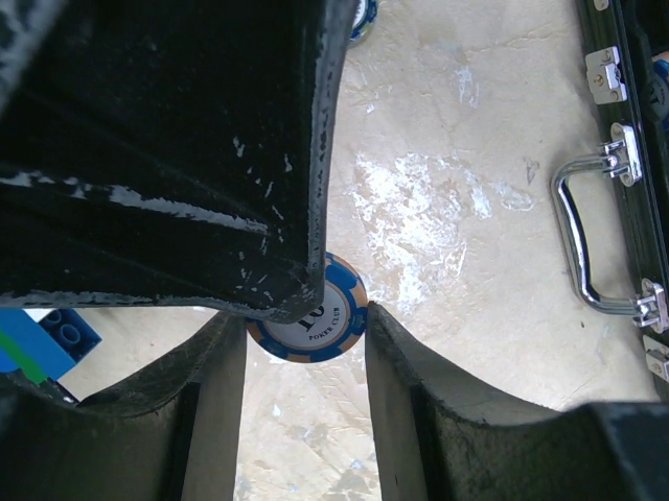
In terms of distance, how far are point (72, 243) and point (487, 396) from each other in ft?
0.232

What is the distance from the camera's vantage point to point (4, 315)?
237mm

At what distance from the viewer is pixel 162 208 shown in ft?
0.219

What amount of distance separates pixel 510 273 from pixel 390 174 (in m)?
0.105

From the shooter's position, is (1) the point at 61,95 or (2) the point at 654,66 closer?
(1) the point at 61,95

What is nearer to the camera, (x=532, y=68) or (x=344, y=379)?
(x=344, y=379)

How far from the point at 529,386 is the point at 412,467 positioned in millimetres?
336

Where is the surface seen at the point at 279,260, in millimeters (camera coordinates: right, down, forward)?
(-11, 2, 90)

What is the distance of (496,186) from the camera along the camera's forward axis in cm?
29.0

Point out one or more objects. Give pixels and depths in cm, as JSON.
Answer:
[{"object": "blue-and-orange chip", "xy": [310, 323], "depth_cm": 11.9}]

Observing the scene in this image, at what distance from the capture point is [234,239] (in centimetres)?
8.0

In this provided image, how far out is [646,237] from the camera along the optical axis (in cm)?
27.0

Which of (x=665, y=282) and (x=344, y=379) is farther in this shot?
(x=665, y=282)

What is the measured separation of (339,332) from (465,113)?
0.627 feet

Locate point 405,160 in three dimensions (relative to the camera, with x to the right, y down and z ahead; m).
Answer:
(0.043, -0.056, 0.285)

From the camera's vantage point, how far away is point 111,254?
0.068m

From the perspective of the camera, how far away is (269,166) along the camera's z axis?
71 mm

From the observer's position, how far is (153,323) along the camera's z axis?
0.308 meters
